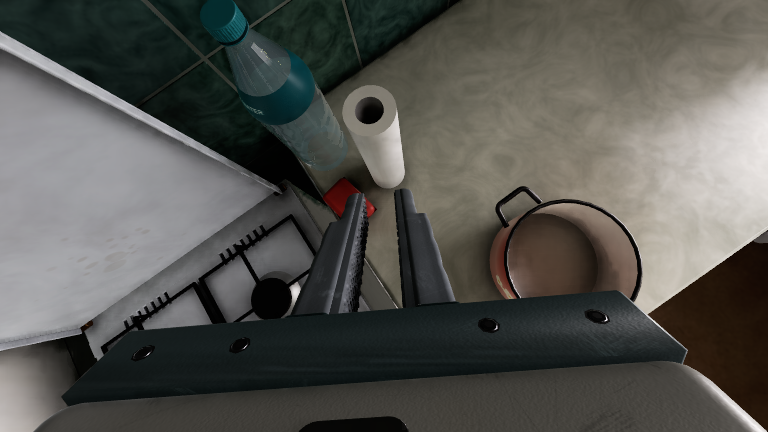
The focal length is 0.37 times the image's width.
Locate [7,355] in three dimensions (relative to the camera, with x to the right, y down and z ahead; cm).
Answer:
(-82.8, 30.7, 66.9)

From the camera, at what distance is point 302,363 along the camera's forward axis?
0.214 ft

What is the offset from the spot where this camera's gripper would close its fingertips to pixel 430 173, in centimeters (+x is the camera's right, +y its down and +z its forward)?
(8.5, -7.1, 33.8)

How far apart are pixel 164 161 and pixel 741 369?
6.397ft

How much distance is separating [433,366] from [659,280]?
1.972 ft

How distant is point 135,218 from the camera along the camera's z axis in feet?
1.362

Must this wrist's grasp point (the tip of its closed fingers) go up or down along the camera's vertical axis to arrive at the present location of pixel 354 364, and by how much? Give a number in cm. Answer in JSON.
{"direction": "down", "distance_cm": 3.7}

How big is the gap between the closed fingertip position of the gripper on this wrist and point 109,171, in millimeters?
319

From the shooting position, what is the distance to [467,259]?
0.516 m

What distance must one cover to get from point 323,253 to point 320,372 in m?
0.071

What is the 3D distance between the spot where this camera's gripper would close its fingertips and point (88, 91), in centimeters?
25.0

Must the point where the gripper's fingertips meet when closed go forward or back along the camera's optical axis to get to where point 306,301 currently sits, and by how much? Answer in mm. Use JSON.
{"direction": "back", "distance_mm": 106}

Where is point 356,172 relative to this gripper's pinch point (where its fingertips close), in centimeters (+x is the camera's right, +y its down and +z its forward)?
(-4.9, -7.4, 35.3)

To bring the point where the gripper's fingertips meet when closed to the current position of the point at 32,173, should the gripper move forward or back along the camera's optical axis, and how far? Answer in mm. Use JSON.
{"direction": "forward", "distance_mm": 72}

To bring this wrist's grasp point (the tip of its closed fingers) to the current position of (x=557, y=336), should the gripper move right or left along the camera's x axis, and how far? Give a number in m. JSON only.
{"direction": "right", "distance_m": 0.039}

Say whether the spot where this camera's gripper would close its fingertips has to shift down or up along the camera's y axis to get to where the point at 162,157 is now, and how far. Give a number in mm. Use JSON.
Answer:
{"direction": "up", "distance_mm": 62}

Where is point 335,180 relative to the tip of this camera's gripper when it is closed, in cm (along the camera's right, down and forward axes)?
(-8.8, -6.0, 35.4)

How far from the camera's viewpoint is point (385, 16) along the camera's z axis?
1.741 feet

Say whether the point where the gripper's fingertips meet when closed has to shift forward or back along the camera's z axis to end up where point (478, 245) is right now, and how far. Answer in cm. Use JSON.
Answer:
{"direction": "forward", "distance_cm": 30.9}

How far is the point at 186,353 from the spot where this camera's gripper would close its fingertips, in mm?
149
